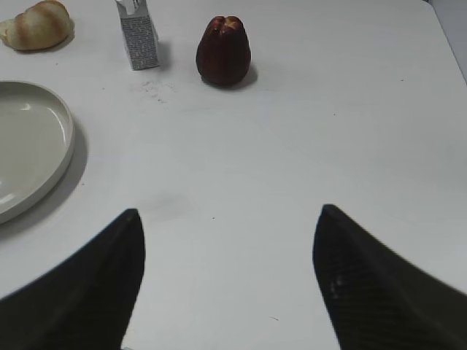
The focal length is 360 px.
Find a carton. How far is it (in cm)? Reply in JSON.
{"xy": [138, 32], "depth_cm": 49.3}
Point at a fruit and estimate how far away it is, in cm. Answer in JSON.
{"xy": [222, 50], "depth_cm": 47.0}
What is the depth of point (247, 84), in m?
0.520
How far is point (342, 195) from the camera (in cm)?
39.8
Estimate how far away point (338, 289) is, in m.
0.104
